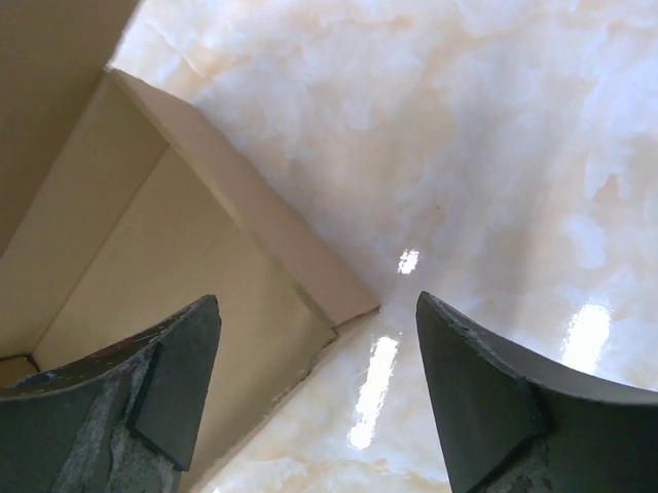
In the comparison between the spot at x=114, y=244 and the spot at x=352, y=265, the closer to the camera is the spot at x=352, y=265.
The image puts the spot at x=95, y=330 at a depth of 30.2 centimetres.
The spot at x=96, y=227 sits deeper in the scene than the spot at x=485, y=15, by 8.1 centimetres.
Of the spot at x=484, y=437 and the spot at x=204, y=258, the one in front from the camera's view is the spot at x=484, y=437.
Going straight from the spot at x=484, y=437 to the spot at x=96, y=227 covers 27.6 centimetres.
